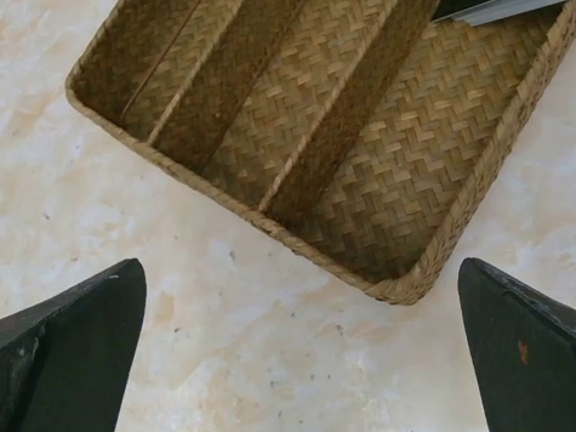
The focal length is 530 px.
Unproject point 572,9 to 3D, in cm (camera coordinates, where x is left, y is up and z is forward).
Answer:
(-13.6, 9.9, 23.8)

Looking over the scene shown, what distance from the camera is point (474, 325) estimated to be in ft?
0.442

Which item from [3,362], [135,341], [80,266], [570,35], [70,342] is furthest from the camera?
[80,266]

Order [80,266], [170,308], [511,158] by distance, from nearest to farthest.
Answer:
[511,158] → [170,308] → [80,266]

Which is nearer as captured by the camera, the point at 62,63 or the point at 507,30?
the point at 507,30

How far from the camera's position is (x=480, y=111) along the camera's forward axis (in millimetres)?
305

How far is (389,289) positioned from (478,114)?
5.21 inches

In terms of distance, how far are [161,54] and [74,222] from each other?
13.9 centimetres

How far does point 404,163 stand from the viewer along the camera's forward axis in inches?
12.38

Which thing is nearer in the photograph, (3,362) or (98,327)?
(3,362)

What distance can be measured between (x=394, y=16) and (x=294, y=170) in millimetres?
101

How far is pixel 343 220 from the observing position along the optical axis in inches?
12.58

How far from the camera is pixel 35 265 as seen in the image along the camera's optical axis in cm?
39.3

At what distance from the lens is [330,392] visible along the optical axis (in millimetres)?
303

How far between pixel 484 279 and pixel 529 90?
0.154m

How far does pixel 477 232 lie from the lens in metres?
0.294

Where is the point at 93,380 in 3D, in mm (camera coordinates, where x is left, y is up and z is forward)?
(41, -35, 115)

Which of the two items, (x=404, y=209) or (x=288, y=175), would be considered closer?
(x=288, y=175)

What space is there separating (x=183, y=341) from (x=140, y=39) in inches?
8.13

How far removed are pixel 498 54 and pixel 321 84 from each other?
0.112 metres

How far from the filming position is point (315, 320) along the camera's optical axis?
1.030ft

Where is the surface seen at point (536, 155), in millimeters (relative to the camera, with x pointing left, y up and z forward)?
(-143, 34, 292)

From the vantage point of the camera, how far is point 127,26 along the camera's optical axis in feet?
1.147
